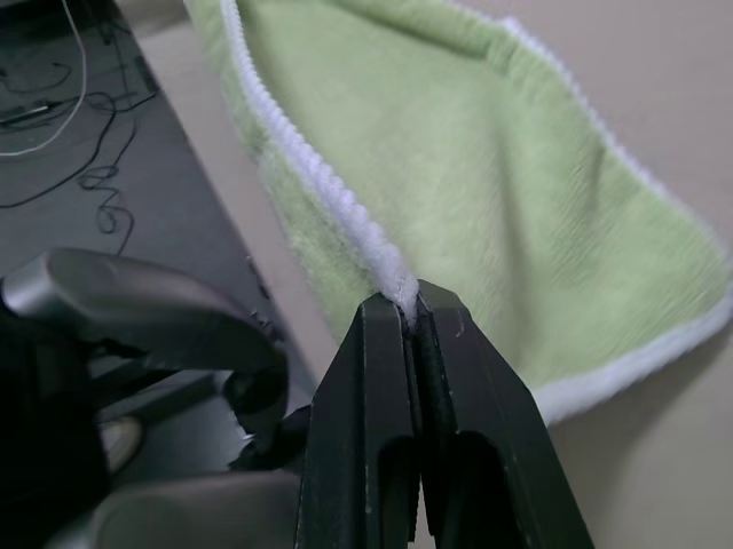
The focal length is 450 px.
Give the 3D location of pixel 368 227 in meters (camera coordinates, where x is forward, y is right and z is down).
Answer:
(0.095, 0.000, -0.011)

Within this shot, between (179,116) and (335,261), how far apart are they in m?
0.208

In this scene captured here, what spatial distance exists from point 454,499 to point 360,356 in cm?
2.4

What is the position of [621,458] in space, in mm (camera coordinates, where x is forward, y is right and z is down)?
(130, 73, 52)

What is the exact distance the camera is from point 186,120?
0.866ft

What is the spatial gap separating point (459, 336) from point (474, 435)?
1.7 cm

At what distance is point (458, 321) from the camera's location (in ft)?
0.241

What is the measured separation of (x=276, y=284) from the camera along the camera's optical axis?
0.616 feet

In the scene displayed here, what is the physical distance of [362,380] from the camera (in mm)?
65

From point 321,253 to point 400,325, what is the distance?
0.172 ft

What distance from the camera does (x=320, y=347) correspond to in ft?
0.500

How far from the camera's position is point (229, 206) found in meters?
0.234

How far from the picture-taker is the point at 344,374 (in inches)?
2.66

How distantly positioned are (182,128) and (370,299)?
22.9 cm

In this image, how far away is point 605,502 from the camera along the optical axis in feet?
0.421

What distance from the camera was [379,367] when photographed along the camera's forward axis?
66 millimetres

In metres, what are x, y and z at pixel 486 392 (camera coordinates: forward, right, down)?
(0.062, 0.016, 0.016)
